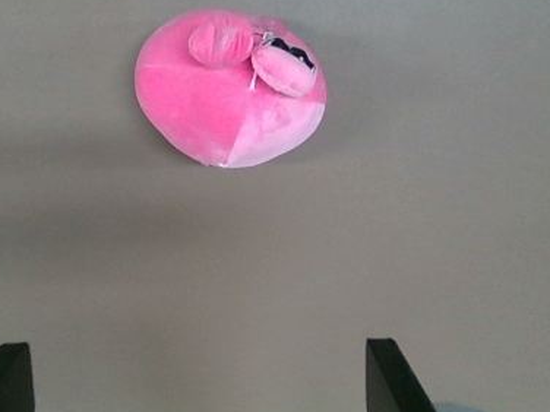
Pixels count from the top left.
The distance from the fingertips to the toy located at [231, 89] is 335 mm.
